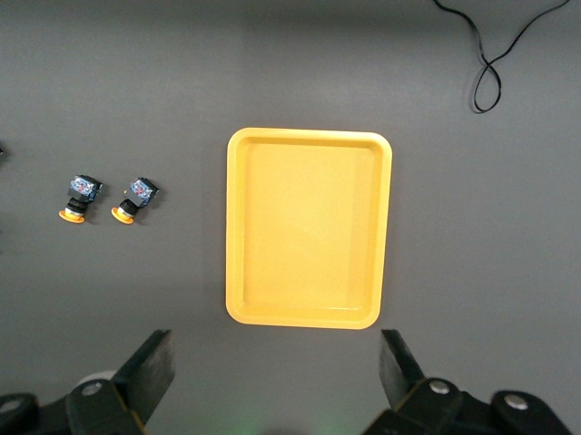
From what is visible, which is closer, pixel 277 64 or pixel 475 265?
pixel 277 64

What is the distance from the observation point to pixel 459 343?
0.634 metres

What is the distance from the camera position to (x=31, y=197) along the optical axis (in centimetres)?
62.2

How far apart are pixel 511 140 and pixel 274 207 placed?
0.412 metres

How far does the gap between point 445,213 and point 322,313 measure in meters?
0.274

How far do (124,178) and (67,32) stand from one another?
254 millimetres

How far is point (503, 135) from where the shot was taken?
579 mm

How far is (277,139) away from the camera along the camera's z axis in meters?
0.570

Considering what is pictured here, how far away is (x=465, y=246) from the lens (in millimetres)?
608

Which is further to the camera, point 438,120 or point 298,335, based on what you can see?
point 298,335

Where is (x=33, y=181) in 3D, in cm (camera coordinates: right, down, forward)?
(-46.2, -6.6, 61.8)

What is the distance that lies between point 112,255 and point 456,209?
0.613 meters

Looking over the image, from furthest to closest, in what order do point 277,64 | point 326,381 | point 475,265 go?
1. point 326,381
2. point 475,265
3. point 277,64

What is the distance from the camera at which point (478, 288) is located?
61.8 cm

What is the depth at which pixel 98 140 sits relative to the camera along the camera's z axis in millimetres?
603

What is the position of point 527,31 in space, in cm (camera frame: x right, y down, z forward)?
(37.4, -30.0, 55.5)

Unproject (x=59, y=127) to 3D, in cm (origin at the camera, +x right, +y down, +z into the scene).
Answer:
(-40.4, -15.9, 60.2)

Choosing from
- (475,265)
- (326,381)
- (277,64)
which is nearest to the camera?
(277,64)

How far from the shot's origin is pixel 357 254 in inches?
24.12

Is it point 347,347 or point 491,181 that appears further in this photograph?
point 347,347

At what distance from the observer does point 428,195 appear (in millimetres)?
597

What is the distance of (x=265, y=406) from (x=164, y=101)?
1.922 feet

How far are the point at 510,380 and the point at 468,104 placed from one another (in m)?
0.504
